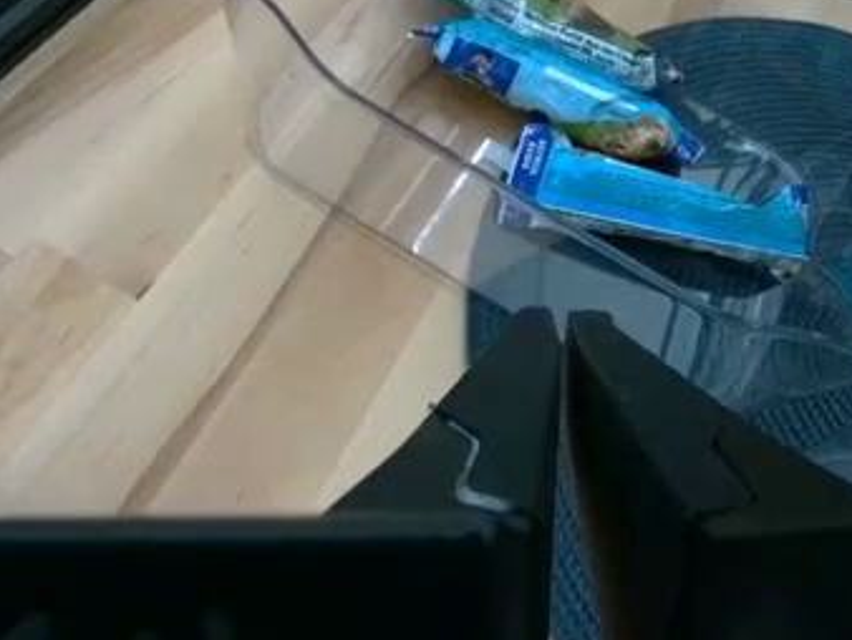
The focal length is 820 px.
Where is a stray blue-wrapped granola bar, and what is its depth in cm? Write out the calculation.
Pixel: (611, 119)
Opposite edges: (422, 27), (693, 160)
Apparent span = sqrt((693 - 422)^2 + (160 - 27)^2) = 302 px
True span: about 12.7 cm
Distance from the camera = focal length * true span / apparent span = 820 * 12.7 / 302 = 34.5 cm
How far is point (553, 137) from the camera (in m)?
0.329
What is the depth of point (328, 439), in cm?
27.5
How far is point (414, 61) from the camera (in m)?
0.362
